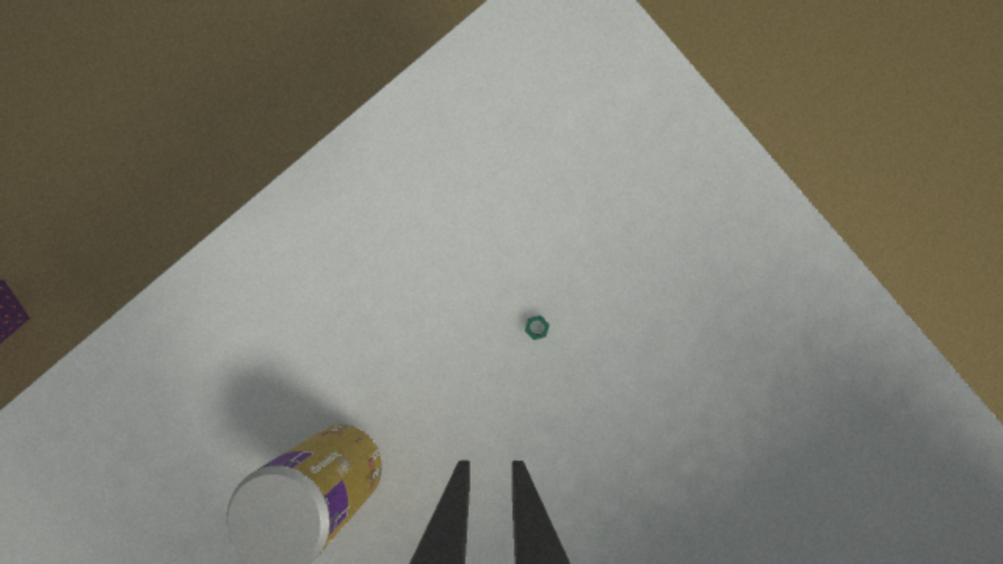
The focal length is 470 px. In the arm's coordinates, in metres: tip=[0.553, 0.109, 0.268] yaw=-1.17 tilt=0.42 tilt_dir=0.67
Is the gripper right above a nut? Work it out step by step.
Nut: at (536, 336)
Going straight down, the gripper lands at: (530, 345)
Error right in the image ≈ 0.005 m
Error up in the image ≈ 0.009 m
Image right, in the arm's axes = (cos(yaw), sin(yaw)) = (cos(-1.17), sin(-1.17)) = (0.390, -0.921)
Image up, in the arm's axes = (-sin(yaw), cos(yaw)) = (0.921, 0.390)
Move = error right × image right + error up × image up = 0.005 × (0.390, -0.921) + 0.009 × (0.921, 0.390) = (0.010, -0.001) m
Target = tip + move = (0.553, 0.109) + (0.010, -0.001) = (0.563, 0.108) m
Distance to move = √(0.010² + (-0.001)²) = 0.010 m
Lined up (within 0.02 m)? 0.010 < 0.02, so yes
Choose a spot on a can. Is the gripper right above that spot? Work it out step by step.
Can: at (303, 497)
Going straight down, the gripper lands at: (530, 345)
Error right in the image ≈ -0.148 m
Error up in the image ≈ -0.093 m
Image right, in the arm's axes = (cos(yaw), sin(yaw)) = (cos(-1.17), sin(-1.17)) = (0.390, -0.921)
Image up, in the arm's axes = (-sin(yaw), cos(yaw)) = (0.921, 0.390)
Move = error right × image right + error up × image up = -0.148 × (0.390, -0.921) + (-0.093) × (0.921, 0.390) = (-0.143, 0.100) m
Target = tip + move = (0.553, 0.109) + (-0.143, 0.100) = (0.410, 0.209) m
Distance to move = √((-0.143)² + 0.100²) = 0.174 m
Lined up (within 0.02 m)? 0.174 ≥ 0.02, so no
